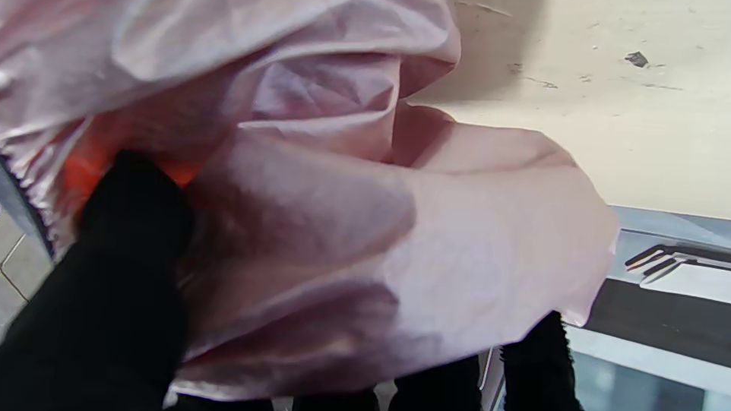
Q1. distance from the surface at [656, 93] to the gathered silvery fabric @ [312, 230] in centimetres? Digits only.
A1. 27.1

Q2. Is the gathered silvery fabric @ [312, 230] farther from the camera than the surface at [659, 168], or is it the other way around?
A2. surface at [659, 168]

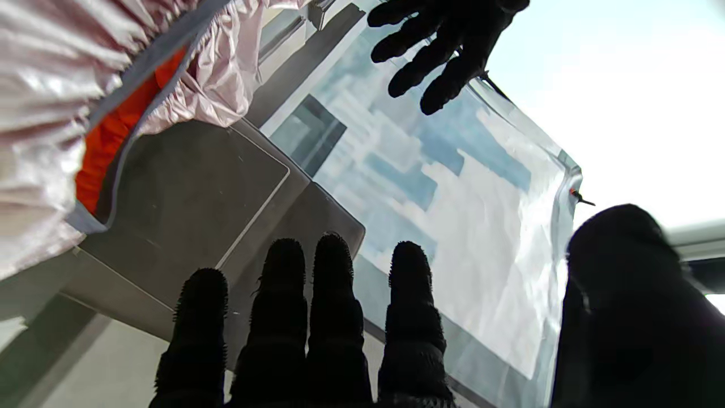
Q3. distance from the cover @ [51, 85] to the surface at [58, 117] in centimetres? Digits only.
A3. 1.5

Q4. Is the surface at [163, 157] farther from the camera than the cover @ [51, 85], or is it the other way around?
A4. surface at [163, 157]

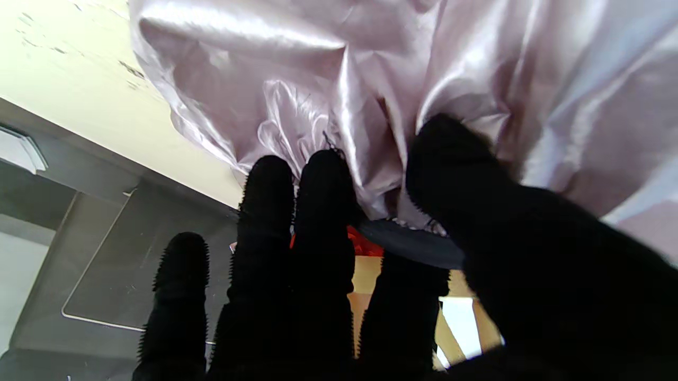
Q5. distance from the surface at [32, 171] to the surface at [97, 314] in centimetres? Digits only.
A5. 20.7

Q6. Is the surface at [97, 314] farther from the camera than the surface at [34, 103], or is it the other way around?
A6. surface at [97, 314]

